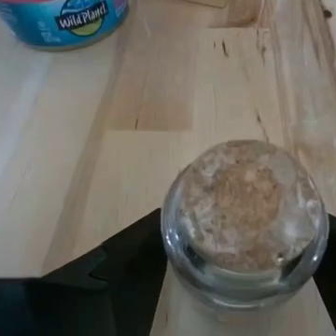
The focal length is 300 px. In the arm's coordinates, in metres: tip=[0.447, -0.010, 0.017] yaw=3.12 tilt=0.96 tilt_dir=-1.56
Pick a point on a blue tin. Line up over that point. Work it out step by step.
Blue tin: pixel (60, 20)
Where the gripper would land: (228, 224)
Offset right in the image ~ -0.088 m
Offset up in the image ~ 0.116 m
Image right, in the arm's axes = (cos(yaw), sin(yaw)) = (cos(3.12), sin(3.12)) = (-1.000, 0.022)
Image up, in the arm's axes = (-sin(yaw), cos(yaw)) = (-0.022, -1.000)
Move = offset right * image right + offset up * image up = -0.088 * (-1.000, 0.022) + 0.116 * (-0.022, -1.000) = (0.085, -0.118) m
New position = tip + move = (0.447, -0.010) + (0.085, -0.118) = (0.532, -0.128) m
Length of the move = sqrt(0.085**2 + (-0.118)**2) = 0.145 m
Lined up to begin with (within 0.02 m)? 0.145 >= 0.02, so no
